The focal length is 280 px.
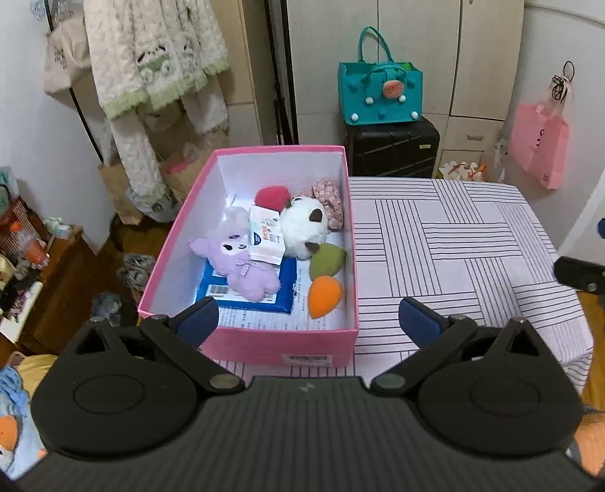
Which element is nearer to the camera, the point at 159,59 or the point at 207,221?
the point at 207,221

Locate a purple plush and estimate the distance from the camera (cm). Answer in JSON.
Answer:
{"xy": [242, 261], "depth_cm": 32.7}

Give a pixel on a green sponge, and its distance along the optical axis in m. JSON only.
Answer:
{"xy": [328, 259], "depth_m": 0.359}

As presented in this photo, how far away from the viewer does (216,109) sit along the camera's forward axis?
3.619 feet

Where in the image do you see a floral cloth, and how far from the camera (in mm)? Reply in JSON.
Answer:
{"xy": [329, 197], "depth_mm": 398}

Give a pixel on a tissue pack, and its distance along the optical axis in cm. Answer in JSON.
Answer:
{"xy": [267, 237], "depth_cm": 34.0}

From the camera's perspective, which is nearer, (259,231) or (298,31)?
(259,231)

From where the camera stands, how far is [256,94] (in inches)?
44.52

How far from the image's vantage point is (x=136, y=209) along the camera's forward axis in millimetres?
1185

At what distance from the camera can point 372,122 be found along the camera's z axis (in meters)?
0.942

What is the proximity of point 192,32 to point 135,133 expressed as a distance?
1.408 feet

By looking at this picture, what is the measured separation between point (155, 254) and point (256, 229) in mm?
1172

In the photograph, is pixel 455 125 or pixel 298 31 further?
pixel 455 125

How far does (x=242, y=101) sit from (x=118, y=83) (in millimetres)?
672

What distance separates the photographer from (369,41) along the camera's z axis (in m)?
0.862

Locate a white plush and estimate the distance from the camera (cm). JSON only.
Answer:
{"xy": [304, 225], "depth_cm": 35.6}

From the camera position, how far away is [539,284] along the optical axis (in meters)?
0.333

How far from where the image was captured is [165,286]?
0.276 metres

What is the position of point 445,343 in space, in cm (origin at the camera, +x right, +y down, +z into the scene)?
(4.4, 3.4, 7.7)

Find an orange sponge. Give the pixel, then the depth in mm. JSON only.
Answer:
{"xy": [325, 295], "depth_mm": 326}

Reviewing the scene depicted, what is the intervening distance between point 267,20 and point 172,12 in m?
0.506

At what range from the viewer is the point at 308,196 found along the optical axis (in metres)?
0.423

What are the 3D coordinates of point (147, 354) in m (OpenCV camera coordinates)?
(-0.053, 0.040, 0.078)
